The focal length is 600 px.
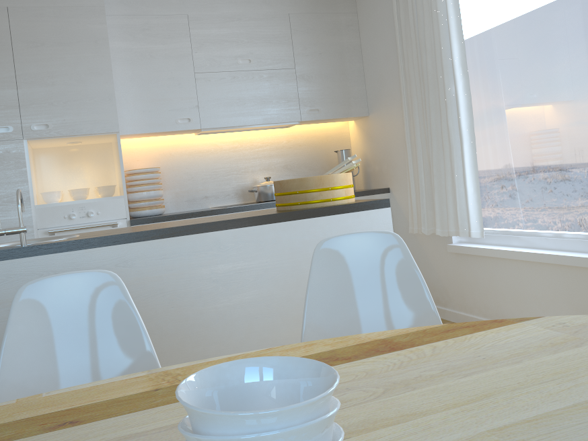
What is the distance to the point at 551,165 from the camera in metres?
3.23

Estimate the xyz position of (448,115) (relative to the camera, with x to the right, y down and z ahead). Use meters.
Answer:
(0.96, -0.66, 3.70)

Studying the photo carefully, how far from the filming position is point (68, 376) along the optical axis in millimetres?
1511

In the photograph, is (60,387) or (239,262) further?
(239,262)

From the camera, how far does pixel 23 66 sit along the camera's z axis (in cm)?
376

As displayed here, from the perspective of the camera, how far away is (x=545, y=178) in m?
3.28

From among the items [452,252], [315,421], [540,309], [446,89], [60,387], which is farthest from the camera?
[452,252]

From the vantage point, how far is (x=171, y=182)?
469cm

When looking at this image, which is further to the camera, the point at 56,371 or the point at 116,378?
the point at 56,371

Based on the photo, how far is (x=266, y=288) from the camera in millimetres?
2470

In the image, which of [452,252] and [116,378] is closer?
[116,378]

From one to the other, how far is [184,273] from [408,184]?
7.78 feet

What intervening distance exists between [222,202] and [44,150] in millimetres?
1396

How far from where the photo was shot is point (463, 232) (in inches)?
146

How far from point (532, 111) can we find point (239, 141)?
2.38 metres

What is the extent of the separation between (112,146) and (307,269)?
2577 mm

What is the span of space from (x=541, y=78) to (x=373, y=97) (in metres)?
1.72

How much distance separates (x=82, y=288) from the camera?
1.56 metres

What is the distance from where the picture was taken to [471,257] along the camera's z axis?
3.85 metres

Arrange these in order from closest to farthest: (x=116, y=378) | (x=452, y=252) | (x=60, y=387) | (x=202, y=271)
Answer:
(x=116, y=378), (x=60, y=387), (x=202, y=271), (x=452, y=252)

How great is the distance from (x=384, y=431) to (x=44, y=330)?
1.04m

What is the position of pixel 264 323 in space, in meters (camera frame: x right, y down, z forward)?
(-0.12, 0.42, 2.47)

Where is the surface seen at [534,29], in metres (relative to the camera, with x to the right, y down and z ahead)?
(1.30, -1.03, 3.20)
